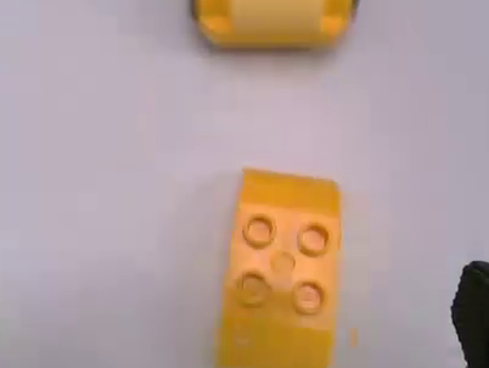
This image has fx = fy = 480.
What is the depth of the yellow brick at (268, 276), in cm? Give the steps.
Physical span ≈ 3.1 cm
Opposite edges: (226, 272), (338, 285)
Span in the image = √((338 − 226)² + (285 − 272)²) = 113 px
Depth = focal length × physical span ÷ span in the image = 480 × 3.1 ÷ 113 = 13.2 cm
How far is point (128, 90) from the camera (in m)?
0.180
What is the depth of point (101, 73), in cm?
18.3
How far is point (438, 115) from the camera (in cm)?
17.5
